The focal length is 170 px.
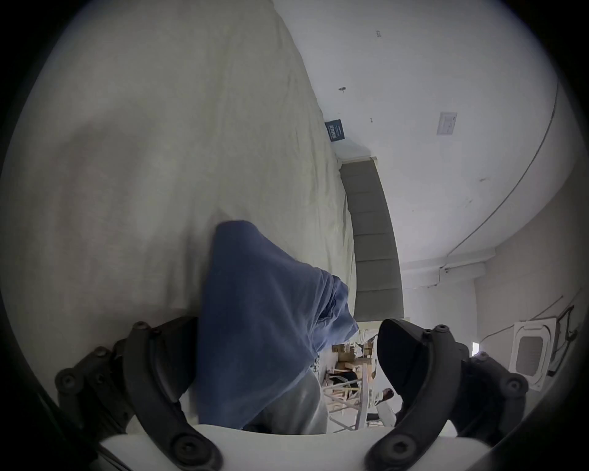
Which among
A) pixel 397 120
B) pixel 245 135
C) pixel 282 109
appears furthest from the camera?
pixel 397 120

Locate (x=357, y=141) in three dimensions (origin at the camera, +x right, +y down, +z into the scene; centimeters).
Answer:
(48.2, -72.4, 115.2)

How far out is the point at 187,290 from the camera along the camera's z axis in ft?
0.271

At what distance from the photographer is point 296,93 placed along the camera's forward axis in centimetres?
33.4

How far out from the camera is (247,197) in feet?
0.464

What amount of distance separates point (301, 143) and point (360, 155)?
1.196m

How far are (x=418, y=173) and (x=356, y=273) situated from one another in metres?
1.265

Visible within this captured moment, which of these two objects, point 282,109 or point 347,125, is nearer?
point 282,109

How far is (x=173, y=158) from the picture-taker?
0.073m

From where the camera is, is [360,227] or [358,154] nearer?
[360,227]

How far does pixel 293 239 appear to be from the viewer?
242 mm

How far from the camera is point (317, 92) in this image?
0.824m

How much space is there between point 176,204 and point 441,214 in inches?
112.50

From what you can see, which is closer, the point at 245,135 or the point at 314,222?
the point at 245,135

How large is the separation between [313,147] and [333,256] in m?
0.339

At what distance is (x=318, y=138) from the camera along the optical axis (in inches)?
20.53

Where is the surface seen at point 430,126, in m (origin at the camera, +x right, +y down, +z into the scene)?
(1.014, -0.825, 0.869)

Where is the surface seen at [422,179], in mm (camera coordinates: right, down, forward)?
(1304, -579, 1419)

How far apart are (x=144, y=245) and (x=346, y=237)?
87.7 centimetres

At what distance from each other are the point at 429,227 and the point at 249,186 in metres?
3.129

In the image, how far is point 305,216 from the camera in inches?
11.96

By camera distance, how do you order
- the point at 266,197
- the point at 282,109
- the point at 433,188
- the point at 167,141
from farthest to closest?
the point at 433,188 > the point at 282,109 > the point at 266,197 > the point at 167,141

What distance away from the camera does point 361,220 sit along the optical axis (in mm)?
1013
